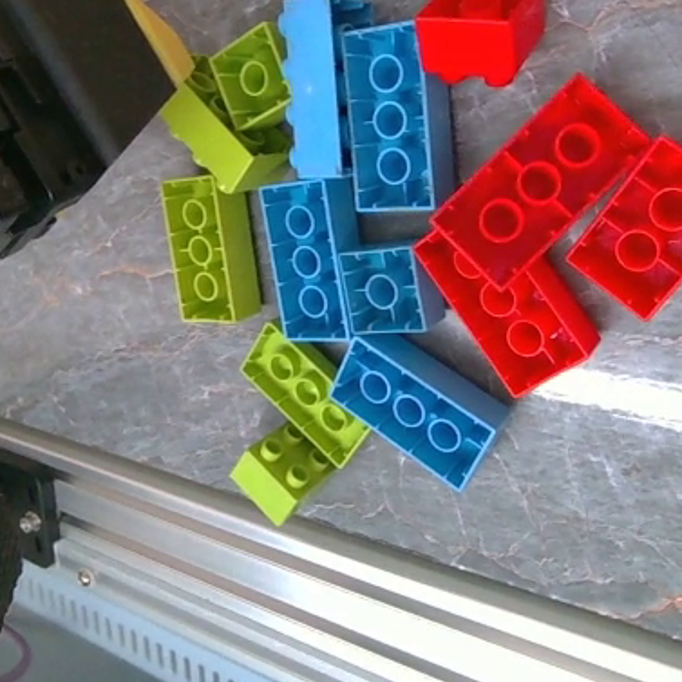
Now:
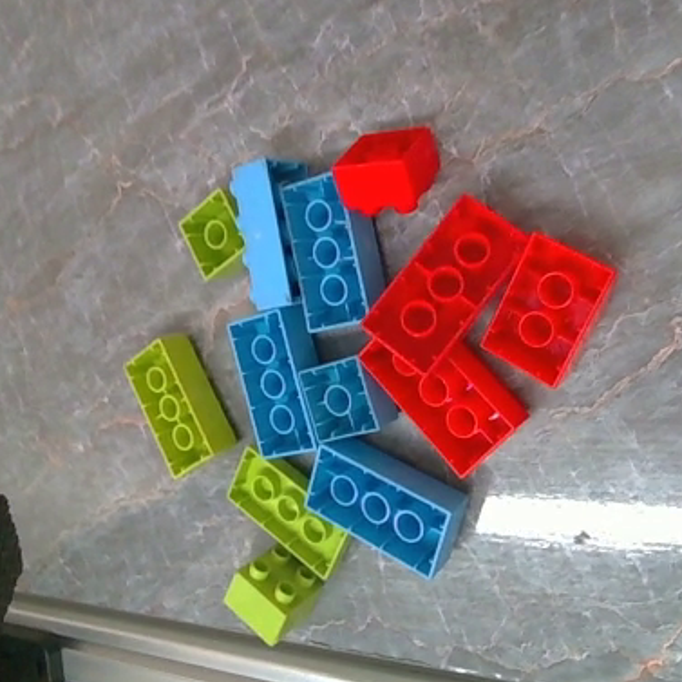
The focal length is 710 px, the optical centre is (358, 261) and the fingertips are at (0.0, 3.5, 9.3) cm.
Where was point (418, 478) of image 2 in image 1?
[461, 386]
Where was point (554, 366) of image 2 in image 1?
[652, 296]
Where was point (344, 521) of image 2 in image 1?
[371, 419]
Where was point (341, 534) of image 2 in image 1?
[363, 427]
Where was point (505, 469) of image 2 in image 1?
[560, 388]
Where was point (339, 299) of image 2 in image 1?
[398, 177]
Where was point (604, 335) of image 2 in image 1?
out of view
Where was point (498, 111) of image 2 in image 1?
out of view
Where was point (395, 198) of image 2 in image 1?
[489, 68]
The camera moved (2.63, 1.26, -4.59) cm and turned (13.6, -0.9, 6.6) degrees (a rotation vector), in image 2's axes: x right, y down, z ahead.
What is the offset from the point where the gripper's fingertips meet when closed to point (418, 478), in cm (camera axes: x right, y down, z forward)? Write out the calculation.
In image 1: (461, 386)
Lens distortion: small
With the camera's turn undone = (461, 386) rotated by (-13.6, 0.9, -6.6) degrees = (505, 556)
Disparity in x = 505 - 418 = 87 px
Pixels from centre = 505 - 358 = 147 px
Depth = (focal length * move right - pixels from centre * move ahead) / disparity = (710 * 2.63 - 147 * (-4.59)) / 87 = (1867.3 - (-674.73)) / 87 = 2542.03 / 87 = 29.2 cm
Right of the camera = (x - centre x) * depth / focal length = (418 - 358) * 29.2 / 710 = 2.5 cm
Down from the camera = (y - centre y) * depth / focal length = (478 - 261) * 29.2 / 710 = 8.9 cm
From the fingertips = (right, down, depth) - fingertips = (2.5, 8.9, 29.2) - (0.0, 3.5, 9.3) = (2.5, 5.4, 19.9) cm
Is that point where the fingertips would close? no
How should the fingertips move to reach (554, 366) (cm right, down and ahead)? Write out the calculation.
In image 1: (652, 296)
Lens distortion: small
With the camera's turn undone = (652, 296) rotated by (-13.6, 0.9, -6.6) degrees = (688, 434)
Disparity in x = 688 - 554 = 134 px
Pixels from centre = 688 - 358 = 330 px
Depth = (focal length * move right - pixels from centre * move ahead) / disparity = (710 * 2.63 - 330 * (-4.59)) / 134 = (1867.3 - (-1514.7)) / 134 = 3382 / 134 = 25.2 cm
Right of the camera = (x - centre x) * depth / focal length = (554 - 358) * 25.2 / 710 = 7.0 cm
Down from the camera = (y - centre y) * depth / focal length = (366 - 261) * 25.2 / 710 = 3.7 cm
From the fingertips = (right, down, depth) - fingertips = (7.0, 3.7, 25.2) - (0.0, 3.5, 9.3) = (7.0, 0.2, 15.9) cm
Is that point where the fingertips would close? no
